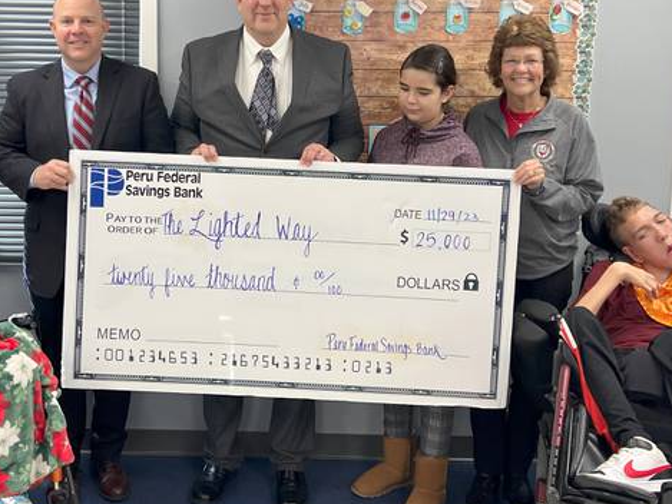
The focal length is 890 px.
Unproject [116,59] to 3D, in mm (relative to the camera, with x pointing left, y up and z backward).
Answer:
(788, 694, -3145)

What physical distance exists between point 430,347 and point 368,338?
20 cm

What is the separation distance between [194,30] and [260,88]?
489 millimetres

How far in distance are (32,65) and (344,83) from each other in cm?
120

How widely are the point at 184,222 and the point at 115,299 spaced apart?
1.11 ft

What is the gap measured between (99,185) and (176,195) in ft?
0.81

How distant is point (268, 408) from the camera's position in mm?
3492

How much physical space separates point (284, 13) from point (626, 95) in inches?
53.0

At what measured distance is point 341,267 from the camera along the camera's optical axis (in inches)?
112

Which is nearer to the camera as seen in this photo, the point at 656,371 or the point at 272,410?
the point at 656,371

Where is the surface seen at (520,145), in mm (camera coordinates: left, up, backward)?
(-597, 348, -2972)

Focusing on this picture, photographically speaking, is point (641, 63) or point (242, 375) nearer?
point (242, 375)

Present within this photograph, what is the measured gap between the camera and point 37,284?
2.94 metres

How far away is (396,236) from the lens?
282cm

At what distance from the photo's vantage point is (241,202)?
9.16ft

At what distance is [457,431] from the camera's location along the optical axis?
3582mm

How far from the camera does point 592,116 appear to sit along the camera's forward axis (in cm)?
341

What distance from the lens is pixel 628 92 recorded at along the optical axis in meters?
3.40

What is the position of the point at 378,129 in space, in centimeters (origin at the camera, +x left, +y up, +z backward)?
(-16, 46, -334)

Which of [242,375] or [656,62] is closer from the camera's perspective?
[242,375]

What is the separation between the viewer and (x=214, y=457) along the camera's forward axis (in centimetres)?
314
